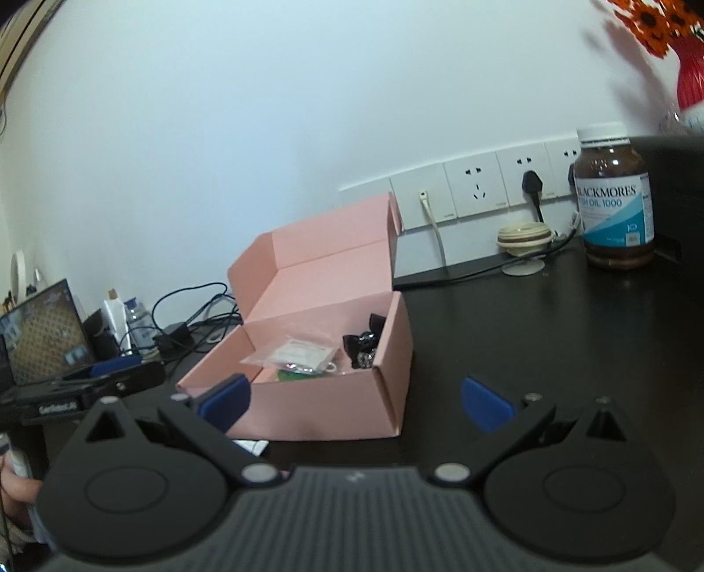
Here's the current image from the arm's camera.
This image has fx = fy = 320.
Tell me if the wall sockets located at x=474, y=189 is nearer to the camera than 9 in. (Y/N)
N

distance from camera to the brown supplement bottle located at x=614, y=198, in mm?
About 247 mm.

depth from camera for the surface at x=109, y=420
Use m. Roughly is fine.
The surface at x=109, y=420 sits about 0.07 m away.

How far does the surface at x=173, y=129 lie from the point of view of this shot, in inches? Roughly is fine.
I'd say 21 in.

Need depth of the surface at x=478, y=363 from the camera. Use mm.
The surface at x=478, y=363 sits about 243 mm away.

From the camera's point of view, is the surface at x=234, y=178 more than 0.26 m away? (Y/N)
Y

